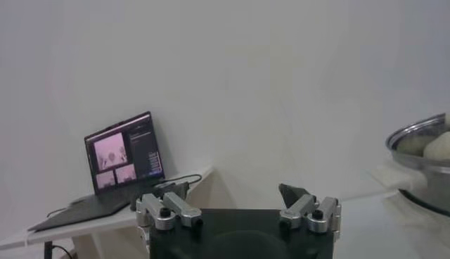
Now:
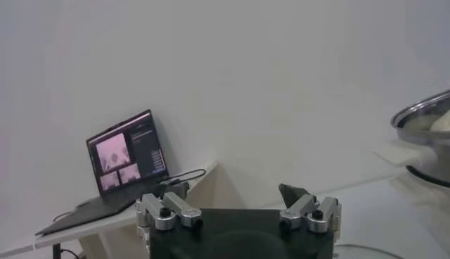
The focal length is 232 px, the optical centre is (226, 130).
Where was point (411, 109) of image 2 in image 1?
[406, 130]
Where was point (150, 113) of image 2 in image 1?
[149, 115]
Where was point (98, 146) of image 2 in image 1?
[95, 144]
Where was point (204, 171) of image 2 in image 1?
[199, 176]
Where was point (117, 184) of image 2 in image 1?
[112, 183]
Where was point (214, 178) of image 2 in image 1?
[210, 184]
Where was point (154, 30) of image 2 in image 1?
[158, 33]
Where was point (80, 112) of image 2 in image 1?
[80, 110]
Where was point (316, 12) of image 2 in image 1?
[319, 26]
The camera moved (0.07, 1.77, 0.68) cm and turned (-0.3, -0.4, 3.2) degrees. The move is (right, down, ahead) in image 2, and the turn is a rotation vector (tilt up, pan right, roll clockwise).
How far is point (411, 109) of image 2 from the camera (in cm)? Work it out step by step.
Match in image 1: (406, 130)
Lens distortion: small
Corrected for the turn = (406, 130) rotated by (0.3, 0.4, -3.2) degrees = (408, 119)
Parallax in y = 119 - 109 = 10 px
Pixels from centre = 119 - 130 = -11 px
Depth = (focal length * move down - pixels from centre * move ahead) / parallax = (232 * 1.77 - (-11) * 0.68) / 10 = (410.64 - (-7.48)) / 10 = 418.12 / 10 = 41.8 cm
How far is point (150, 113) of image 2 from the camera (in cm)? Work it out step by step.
Match in image 1: (149, 115)
Lens distortion: small
Corrected for the turn = (149, 115) rotated by (0.3, 0.4, -3.2) degrees = (150, 118)
Parallax in y = 118 - 113 = 5 px, too small to triangulate
Depth ~ 85.7 cm
